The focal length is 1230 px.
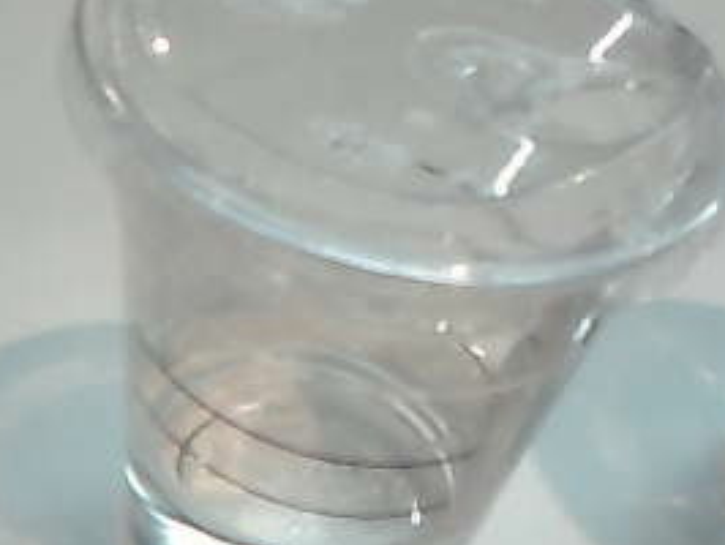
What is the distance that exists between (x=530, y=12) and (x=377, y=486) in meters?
0.08

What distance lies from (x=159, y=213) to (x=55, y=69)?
0.749 ft

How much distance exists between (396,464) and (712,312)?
18.5cm

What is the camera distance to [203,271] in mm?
159

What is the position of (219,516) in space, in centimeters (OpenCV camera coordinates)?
(-2.3, 4.0, 20.1)

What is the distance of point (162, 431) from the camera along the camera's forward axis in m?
0.20

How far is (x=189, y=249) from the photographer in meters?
0.16

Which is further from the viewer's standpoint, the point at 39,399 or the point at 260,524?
the point at 39,399

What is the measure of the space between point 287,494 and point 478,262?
5.9 cm

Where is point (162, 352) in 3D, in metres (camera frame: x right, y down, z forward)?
(-0.030, 0.012, 0.183)

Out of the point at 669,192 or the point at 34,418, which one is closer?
the point at 669,192

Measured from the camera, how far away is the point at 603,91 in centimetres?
18.1

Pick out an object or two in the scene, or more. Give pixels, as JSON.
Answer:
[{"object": "clear lidded cup", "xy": [366, 271]}]

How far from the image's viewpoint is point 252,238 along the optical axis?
5.87 inches

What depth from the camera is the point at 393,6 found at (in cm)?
18.5

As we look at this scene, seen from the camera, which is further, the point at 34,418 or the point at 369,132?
the point at 34,418

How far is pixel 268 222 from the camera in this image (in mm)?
149

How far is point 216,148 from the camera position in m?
0.15
